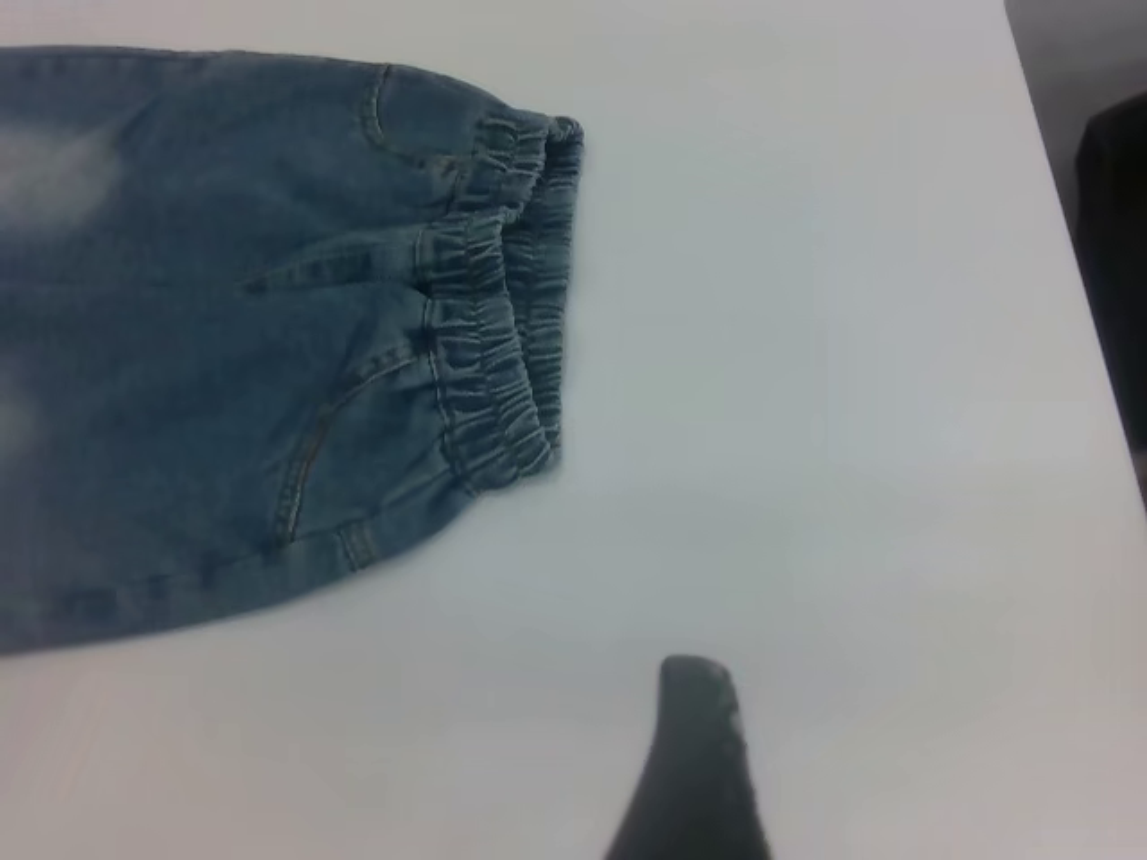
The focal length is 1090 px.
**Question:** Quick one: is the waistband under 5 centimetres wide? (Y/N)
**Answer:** N

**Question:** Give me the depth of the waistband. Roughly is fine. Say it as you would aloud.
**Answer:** fifty-one centimetres

